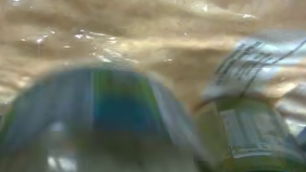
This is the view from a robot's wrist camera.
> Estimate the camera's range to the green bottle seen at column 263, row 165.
153 millimeters
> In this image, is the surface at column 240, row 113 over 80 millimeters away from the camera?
yep
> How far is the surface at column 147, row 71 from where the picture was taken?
168 millimeters
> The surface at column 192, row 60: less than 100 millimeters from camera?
nope
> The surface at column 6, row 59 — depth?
156 millimeters
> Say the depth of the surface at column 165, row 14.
144 millimeters
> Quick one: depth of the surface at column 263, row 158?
157 millimeters
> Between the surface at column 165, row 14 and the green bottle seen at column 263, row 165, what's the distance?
86 millimeters
